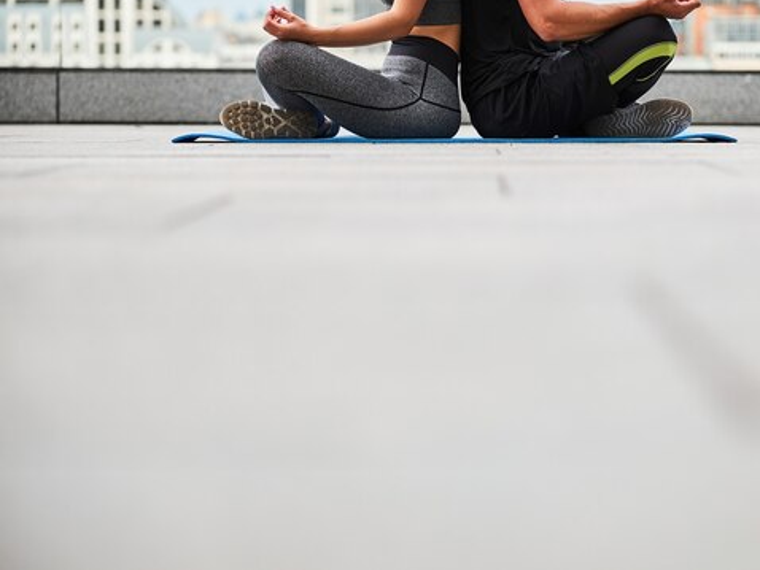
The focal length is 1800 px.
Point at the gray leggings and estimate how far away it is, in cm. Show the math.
Pixel: (368, 91)
Edges: (256, 73), (458, 99)
Size in pixels = sqrt((458 - 256)**2 + (99 - 73)**2) = 204 px
True size ~ 56.0 cm
Distance from the camera = focal length * true size / size in pixels = 1800 * 56.0 / 204 = 494.1 cm
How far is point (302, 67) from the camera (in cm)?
485.8
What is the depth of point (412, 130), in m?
5.038
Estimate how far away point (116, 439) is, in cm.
233.5
